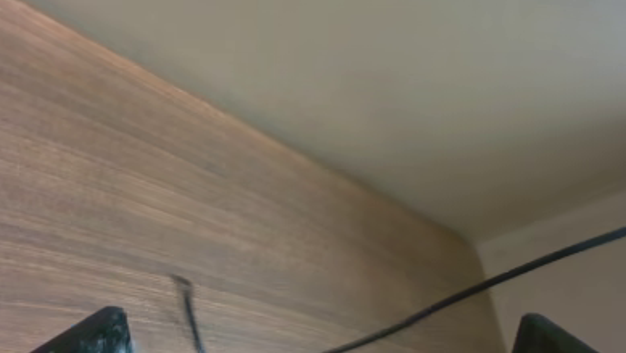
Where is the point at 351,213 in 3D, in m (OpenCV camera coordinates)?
(0.058, 0.054, 0.780)

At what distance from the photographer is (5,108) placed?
43.4 cm

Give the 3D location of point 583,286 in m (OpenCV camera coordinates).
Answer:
(0.508, 0.205, 0.968)

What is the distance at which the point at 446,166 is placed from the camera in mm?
845

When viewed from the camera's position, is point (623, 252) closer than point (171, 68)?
No

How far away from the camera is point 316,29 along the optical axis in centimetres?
57.2

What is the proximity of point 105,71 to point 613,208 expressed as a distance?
916 mm

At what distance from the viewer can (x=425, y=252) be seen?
0.919 metres

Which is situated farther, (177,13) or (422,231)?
(422,231)

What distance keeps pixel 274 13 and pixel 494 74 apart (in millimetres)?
305

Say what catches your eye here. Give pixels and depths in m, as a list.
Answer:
- beige wall [457,21]: 0.583 m

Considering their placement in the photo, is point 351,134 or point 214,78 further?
point 351,134

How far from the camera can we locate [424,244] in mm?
926

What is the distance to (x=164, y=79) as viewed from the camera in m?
0.594

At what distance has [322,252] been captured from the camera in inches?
27.11

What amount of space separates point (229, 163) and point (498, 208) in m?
0.589

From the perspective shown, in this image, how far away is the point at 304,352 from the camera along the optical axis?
0.586m

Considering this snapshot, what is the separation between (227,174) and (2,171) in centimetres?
24.4
